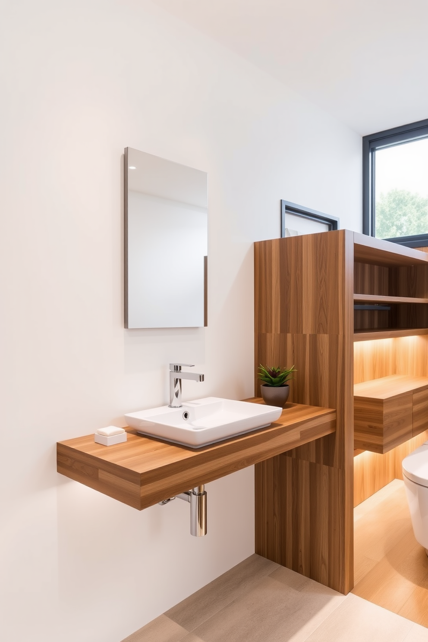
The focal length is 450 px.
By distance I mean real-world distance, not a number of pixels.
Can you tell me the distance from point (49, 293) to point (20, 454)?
56 cm

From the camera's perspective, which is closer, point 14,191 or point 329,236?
point 14,191

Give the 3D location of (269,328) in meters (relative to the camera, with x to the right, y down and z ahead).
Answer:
(0.30, 0.04, 2.41)

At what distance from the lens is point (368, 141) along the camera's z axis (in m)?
3.48

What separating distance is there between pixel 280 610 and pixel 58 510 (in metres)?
1.11

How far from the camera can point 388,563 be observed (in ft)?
7.78

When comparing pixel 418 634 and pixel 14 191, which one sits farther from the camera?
pixel 418 634

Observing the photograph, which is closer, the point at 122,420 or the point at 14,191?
the point at 14,191

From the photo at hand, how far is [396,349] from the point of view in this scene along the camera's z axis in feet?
11.0

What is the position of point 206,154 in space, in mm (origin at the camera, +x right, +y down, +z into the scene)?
(-37, -811, 2197)

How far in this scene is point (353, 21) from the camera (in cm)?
213

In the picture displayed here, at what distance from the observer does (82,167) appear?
5.54 ft

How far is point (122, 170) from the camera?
1.83 metres

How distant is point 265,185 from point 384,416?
4.60 ft

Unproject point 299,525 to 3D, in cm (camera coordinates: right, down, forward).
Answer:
(43, 103, 228)

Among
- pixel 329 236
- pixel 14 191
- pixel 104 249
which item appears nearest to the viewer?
pixel 14 191

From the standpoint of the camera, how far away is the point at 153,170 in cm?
191

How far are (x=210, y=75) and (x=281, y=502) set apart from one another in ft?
7.19

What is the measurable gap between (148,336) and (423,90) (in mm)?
2355

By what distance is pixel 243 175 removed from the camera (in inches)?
94.5

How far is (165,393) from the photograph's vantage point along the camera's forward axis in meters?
2.00

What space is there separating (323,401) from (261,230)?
3.24 feet

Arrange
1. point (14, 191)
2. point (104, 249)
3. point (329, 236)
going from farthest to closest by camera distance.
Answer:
1. point (329, 236)
2. point (104, 249)
3. point (14, 191)
